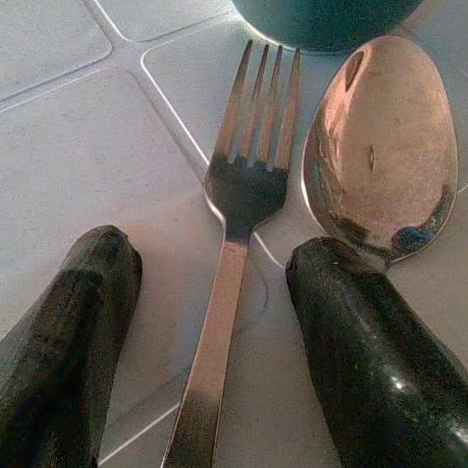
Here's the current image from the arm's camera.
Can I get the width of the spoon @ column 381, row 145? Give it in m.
0.040 m
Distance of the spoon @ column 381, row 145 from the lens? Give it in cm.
10.9 cm
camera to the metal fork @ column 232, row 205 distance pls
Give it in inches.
4.3 in
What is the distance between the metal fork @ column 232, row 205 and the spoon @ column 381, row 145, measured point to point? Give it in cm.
4.3 cm
